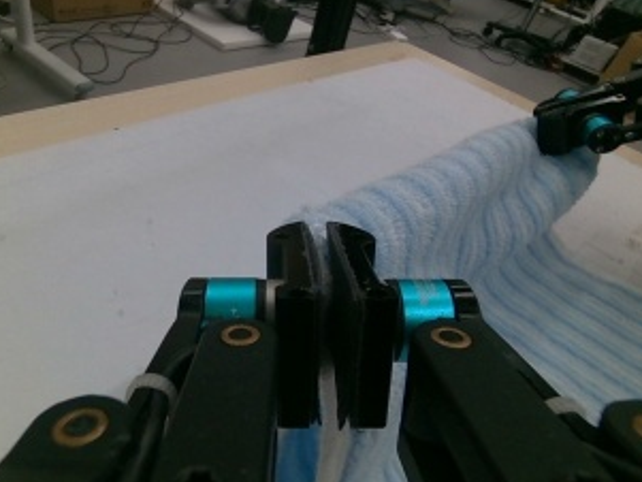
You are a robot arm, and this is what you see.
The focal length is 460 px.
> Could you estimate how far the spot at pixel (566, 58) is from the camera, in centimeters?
Roughly 309.1 cm.
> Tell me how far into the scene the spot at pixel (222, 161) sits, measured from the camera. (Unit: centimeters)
Around 30.4 cm.
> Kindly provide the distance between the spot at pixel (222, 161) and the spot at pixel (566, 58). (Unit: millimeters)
Somewhere around 3399 mm.
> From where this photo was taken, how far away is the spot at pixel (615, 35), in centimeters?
Maybe 309.1 cm.
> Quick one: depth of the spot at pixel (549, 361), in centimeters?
The depth is 24.5 cm.
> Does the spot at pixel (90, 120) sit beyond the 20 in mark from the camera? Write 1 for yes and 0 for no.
0
